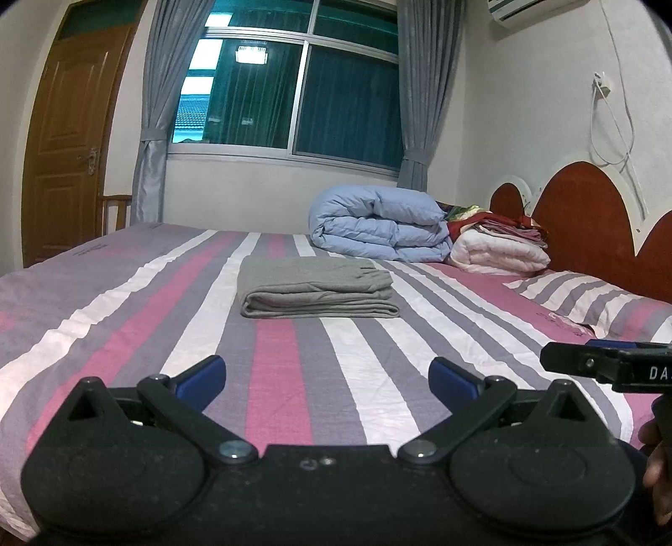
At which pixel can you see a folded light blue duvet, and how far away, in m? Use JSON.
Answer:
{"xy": [380, 223], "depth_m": 1.109}

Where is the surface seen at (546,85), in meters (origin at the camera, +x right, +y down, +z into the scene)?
(1.168, -1.087, 1.110)

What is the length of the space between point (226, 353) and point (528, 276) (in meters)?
1.31

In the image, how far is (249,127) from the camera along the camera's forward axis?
1.74 metres

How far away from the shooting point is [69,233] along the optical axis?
4.972 ft

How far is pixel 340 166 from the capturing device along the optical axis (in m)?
1.92

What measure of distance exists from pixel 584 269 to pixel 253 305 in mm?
1292

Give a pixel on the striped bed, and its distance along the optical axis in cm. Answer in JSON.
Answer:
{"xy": [126, 337], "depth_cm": 34.7}

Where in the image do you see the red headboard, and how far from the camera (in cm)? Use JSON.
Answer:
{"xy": [584, 223], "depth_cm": 98.1}

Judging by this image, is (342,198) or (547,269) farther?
(547,269)

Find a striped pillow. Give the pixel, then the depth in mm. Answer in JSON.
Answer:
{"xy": [588, 298], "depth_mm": 690}

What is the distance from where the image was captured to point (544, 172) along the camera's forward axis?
1.24 meters

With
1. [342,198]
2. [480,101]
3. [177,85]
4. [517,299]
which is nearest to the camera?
[517,299]

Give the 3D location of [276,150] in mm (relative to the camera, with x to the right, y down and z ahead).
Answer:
(-329, -862, 1810)

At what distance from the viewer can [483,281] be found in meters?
0.95

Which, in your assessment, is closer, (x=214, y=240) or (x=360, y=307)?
(x=360, y=307)

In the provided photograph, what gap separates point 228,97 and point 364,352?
1930mm

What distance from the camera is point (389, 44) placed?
1.75 m

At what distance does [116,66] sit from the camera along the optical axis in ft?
4.21

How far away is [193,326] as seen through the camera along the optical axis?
415mm

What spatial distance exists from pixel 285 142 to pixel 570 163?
1.64 m
